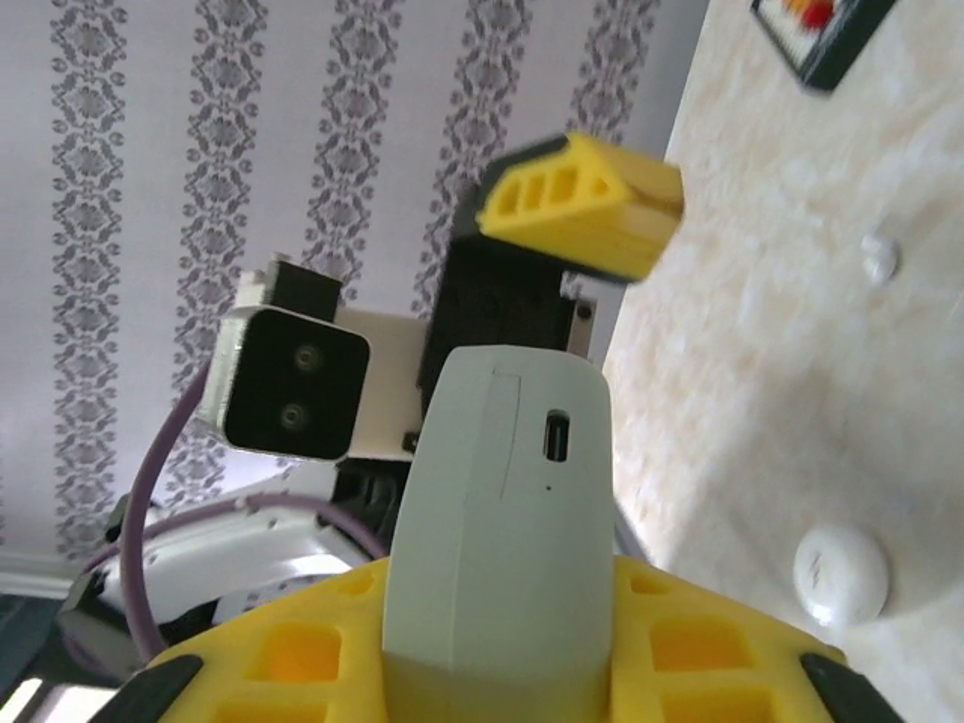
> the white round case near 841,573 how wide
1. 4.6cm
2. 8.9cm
1. 4.6cm
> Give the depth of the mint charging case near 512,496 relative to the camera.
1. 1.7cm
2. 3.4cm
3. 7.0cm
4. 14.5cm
3. 7.0cm
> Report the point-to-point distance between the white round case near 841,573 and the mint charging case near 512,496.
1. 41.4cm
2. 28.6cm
2. 28.6cm
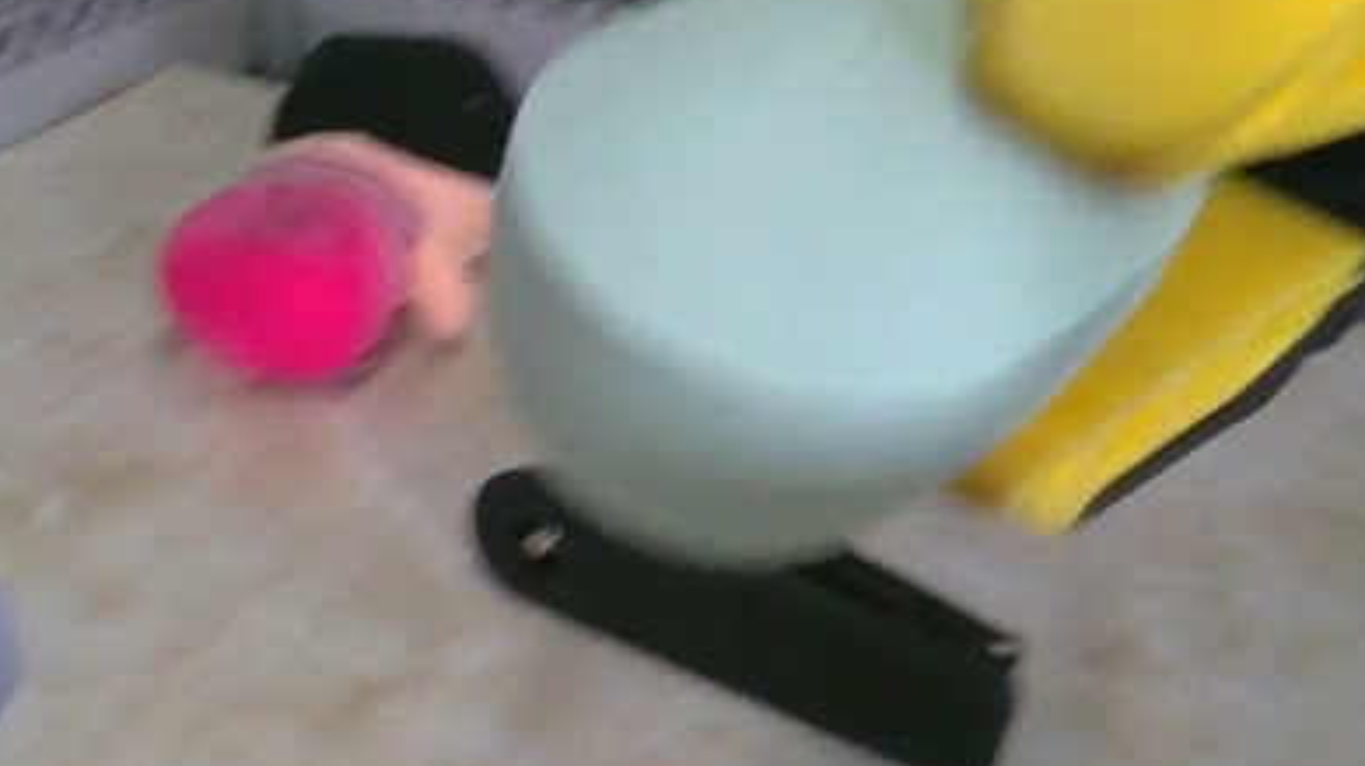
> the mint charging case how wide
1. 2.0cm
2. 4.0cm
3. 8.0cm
2. 4.0cm
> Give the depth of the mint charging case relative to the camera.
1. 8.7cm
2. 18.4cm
1. 8.7cm
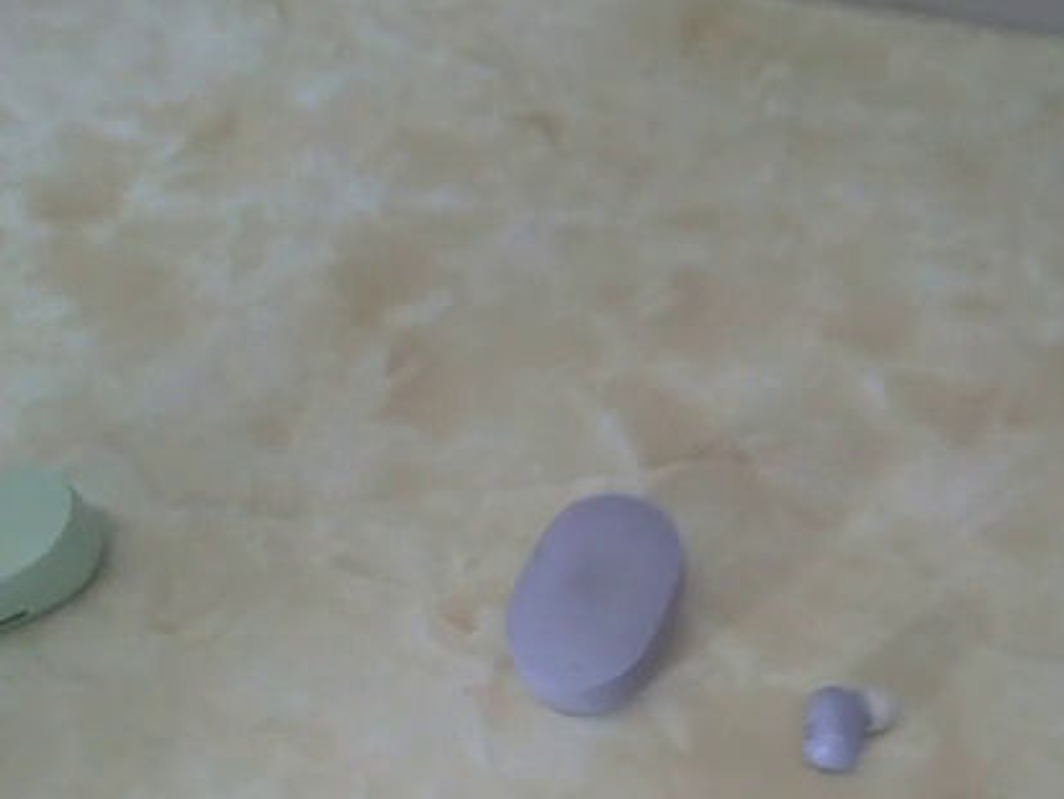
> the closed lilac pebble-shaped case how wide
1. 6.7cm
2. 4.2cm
2. 4.2cm
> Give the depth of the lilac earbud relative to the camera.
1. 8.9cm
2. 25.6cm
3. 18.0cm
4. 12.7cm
2. 25.6cm
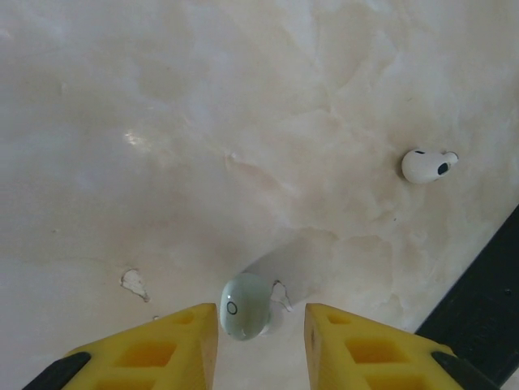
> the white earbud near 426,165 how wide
1.2cm
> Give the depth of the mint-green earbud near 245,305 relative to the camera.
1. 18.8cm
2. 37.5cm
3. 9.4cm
3. 9.4cm
